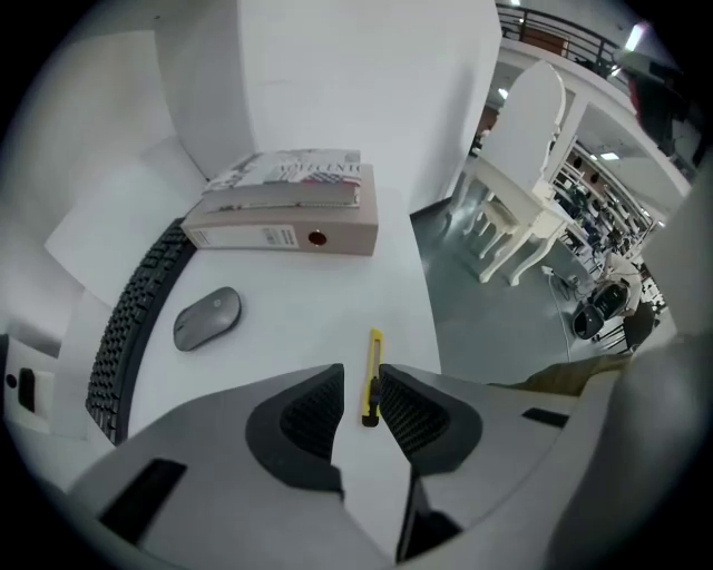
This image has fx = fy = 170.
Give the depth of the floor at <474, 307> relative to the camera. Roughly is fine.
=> around 1092 millimeters
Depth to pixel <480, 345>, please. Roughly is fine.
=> around 945 millimeters
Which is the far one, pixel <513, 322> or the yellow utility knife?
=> pixel <513, 322>
